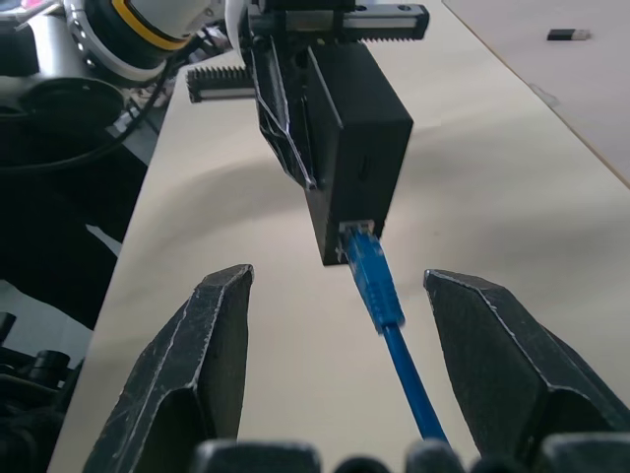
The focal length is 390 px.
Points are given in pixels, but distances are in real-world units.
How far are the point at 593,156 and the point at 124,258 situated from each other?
1.201 feet

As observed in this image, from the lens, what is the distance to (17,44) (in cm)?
24.5

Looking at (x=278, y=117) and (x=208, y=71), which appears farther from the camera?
(x=208, y=71)

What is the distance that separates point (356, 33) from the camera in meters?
0.150

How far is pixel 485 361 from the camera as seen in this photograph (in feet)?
0.240

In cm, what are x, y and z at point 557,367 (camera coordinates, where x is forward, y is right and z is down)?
(6.1, 4.0, 2.1)

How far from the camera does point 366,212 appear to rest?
11.6 centimetres

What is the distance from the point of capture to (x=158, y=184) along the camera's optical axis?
39.5 cm

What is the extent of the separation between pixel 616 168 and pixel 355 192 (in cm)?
23.2

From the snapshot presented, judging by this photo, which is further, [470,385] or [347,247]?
[347,247]

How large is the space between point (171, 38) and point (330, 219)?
0.198 m

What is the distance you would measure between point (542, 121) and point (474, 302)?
0.278 meters

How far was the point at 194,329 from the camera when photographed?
6.8 centimetres

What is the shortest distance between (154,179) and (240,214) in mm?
139

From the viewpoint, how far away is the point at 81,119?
0.286 meters

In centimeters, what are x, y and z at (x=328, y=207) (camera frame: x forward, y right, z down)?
(11.4, 0.5, -0.8)

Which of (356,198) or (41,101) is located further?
(41,101)

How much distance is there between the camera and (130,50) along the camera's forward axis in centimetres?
24.6

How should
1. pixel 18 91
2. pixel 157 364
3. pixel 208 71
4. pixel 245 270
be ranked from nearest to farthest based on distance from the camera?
pixel 157 364 → pixel 245 270 → pixel 208 71 → pixel 18 91

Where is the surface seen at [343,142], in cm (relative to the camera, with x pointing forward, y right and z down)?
(9.8, 0.8, -2.4)

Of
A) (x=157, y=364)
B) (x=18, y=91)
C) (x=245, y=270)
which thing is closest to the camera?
(x=157, y=364)

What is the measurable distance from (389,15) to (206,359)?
0.142m

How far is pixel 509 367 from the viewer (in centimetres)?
6.6
